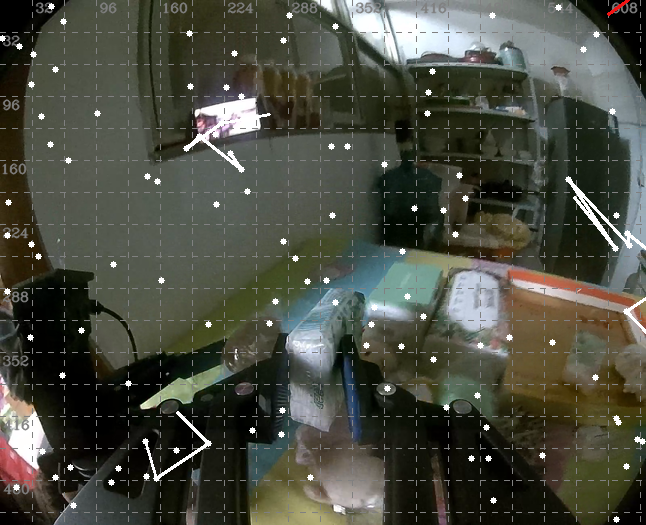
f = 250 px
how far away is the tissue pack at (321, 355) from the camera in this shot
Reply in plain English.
Relative to the camera, the tissue pack at (321, 355) sits at a depth of 10 cm.
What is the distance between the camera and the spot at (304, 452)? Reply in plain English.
From where the picture was taken, the spot at (304, 452) is about 16 cm away.
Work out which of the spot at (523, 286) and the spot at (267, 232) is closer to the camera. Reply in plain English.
Of the spot at (523, 286) and the spot at (267, 232), the camera is closer to the spot at (523, 286).
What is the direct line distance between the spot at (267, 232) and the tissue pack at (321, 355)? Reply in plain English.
The distance from the spot at (267, 232) to the tissue pack at (321, 355) is 43 cm.
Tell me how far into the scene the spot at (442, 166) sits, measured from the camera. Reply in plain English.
The spot at (442, 166) lies at roughly 110 cm from the camera.
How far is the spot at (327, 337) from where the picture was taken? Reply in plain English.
The distance from the camera to the spot at (327, 337) is 10 cm.
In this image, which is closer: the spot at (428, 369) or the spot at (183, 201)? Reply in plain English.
Looking at the spot at (428, 369) and the spot at (183, 201), what sits nearer the lens is the spot at (428, 369).
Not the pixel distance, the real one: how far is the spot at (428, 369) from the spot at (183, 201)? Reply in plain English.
From the spot at (428, 369) to the spot at (183, 201) it is 39 cm.
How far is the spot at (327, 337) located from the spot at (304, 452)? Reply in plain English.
The distance from the spot at (327, 337) to the spot at (304, 452) is 13 cm.
